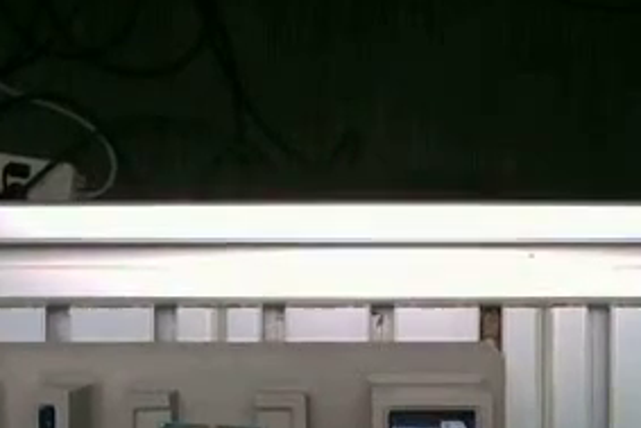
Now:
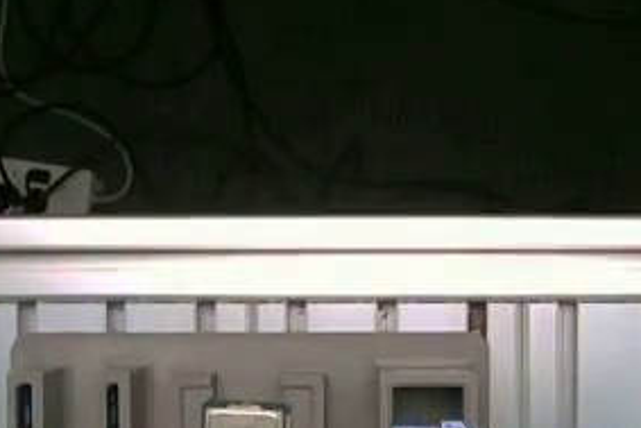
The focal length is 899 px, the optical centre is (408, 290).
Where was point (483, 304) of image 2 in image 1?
[498, 309]
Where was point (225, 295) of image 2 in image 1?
[188, 298]
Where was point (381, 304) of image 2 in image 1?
[375, 309]
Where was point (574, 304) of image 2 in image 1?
[606, 309]
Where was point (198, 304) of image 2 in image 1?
[156, 309]
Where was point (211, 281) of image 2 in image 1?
[172, 281]
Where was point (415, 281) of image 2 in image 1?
[416, 281]
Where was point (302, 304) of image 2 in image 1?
[280, 309]
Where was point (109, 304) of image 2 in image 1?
[50, 309]
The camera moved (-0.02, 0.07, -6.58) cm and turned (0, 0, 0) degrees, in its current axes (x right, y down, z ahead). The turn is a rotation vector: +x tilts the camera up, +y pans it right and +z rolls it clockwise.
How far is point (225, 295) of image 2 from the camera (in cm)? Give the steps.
In image 1: (188, 298)
Lens distortion: small
Corrected for the turn = (188, 298) rotated by (0, 0, 0) degrees = (188, 298)
Disparity in x = 188 - 225 = -37 px
Pixels from centre = 188 - 408 = -220 px
Depth = (focal length * move right - pixels from centre * move ahead) / disparity = (899 * (-0.02) - (-220) * (-6.58)) / (-37) = (-17.98 - 1447.6) / (-37) = -1465.58 / (-37) = 39.6 cm
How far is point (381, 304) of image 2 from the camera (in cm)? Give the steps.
In image 1: (375, 309)
Lens distortion: small
Corrected for the turn = (375, 309) rotated by (0, 0, 0) degrees = (375, 309)
Disparity in x = 375 - 381 = -6 px, too small to triangulate
Depth by eye ~ 39.8 cm
